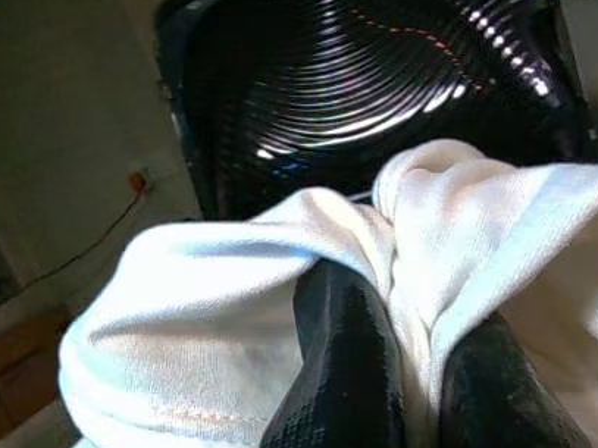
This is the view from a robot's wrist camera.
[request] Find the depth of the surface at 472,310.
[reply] 7.5 centimeters
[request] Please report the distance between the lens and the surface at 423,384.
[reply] 7.3 centimeters
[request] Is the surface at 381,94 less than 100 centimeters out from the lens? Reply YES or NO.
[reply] YES
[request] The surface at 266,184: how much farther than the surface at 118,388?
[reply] 60.2 centimeters
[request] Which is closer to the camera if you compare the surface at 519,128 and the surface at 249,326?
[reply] The surface at 249,326
